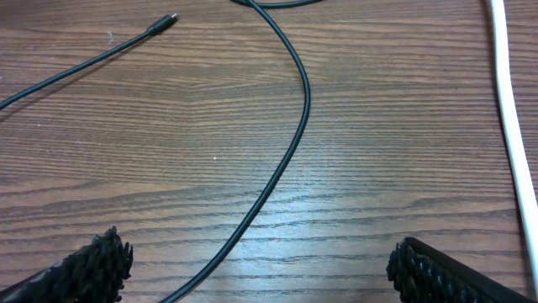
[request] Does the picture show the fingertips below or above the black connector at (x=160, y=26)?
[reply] below
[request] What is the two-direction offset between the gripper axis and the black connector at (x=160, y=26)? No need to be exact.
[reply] 10 cm left and 7 cm up
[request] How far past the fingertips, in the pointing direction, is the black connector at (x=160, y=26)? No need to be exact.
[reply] around 21 cm
